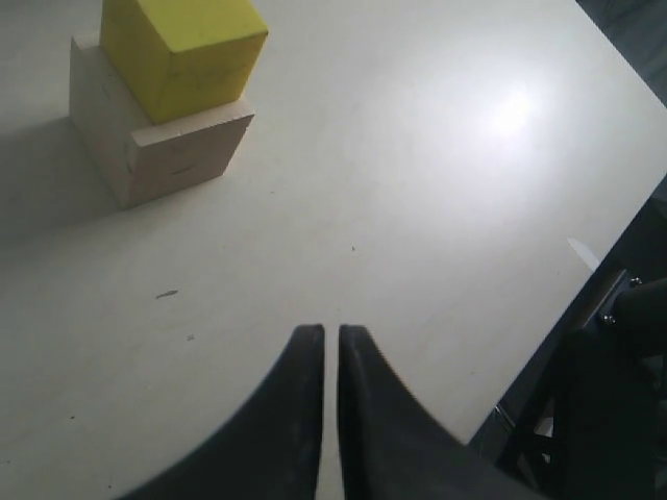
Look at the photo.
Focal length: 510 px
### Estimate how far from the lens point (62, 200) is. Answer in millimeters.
331 millimeters

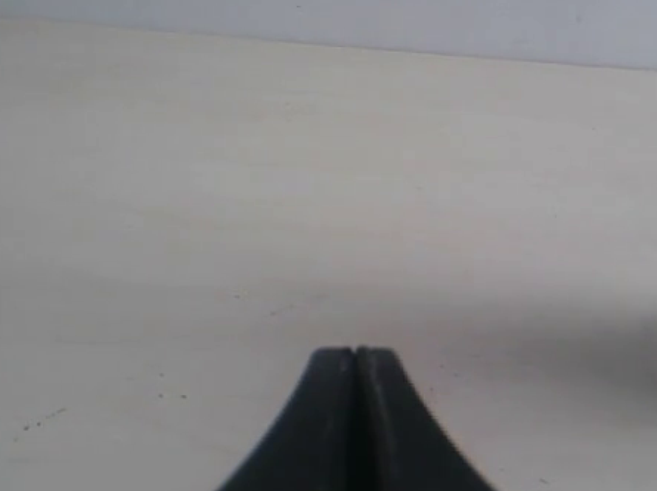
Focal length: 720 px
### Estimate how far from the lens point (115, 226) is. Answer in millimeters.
433 millimeters

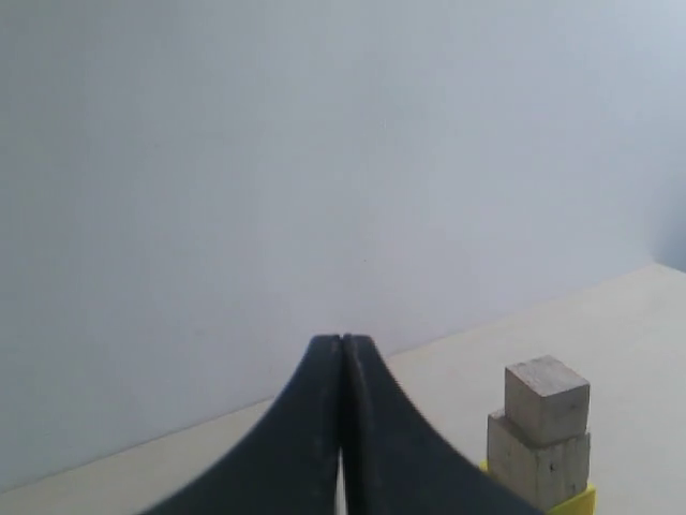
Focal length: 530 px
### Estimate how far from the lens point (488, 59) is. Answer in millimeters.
720 millimeters

